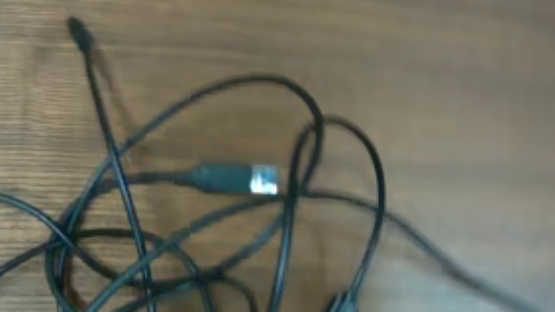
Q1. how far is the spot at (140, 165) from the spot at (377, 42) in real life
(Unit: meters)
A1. Looks like 0.156 m.

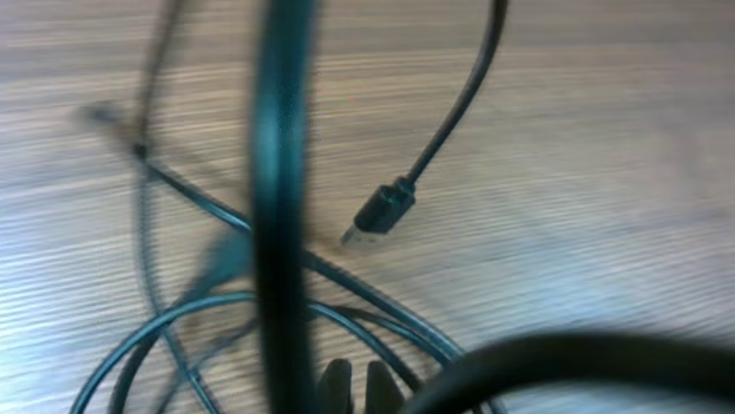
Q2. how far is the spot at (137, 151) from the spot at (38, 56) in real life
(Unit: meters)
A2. Looks like 0.054 m.

